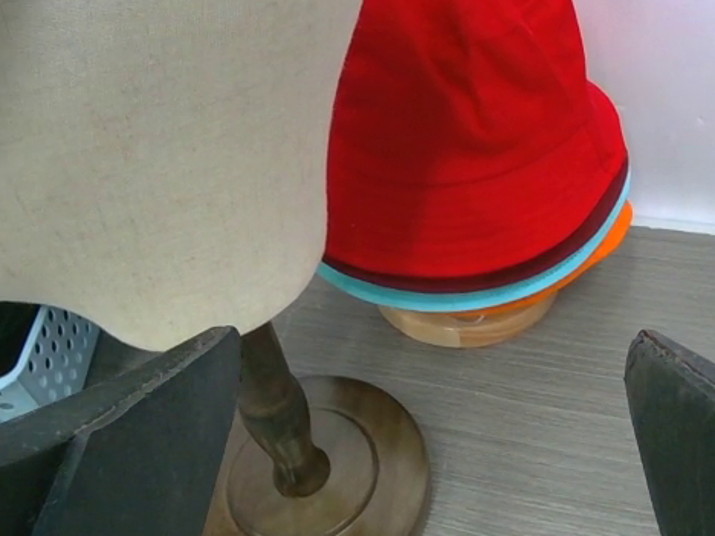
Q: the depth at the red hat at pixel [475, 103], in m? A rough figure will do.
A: 0.34 m
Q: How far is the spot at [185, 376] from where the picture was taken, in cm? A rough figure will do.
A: 12 cm
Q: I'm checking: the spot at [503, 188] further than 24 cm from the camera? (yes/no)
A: Yes
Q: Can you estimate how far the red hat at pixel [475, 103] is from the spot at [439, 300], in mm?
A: 121 mm
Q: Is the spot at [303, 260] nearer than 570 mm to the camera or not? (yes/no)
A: Yes
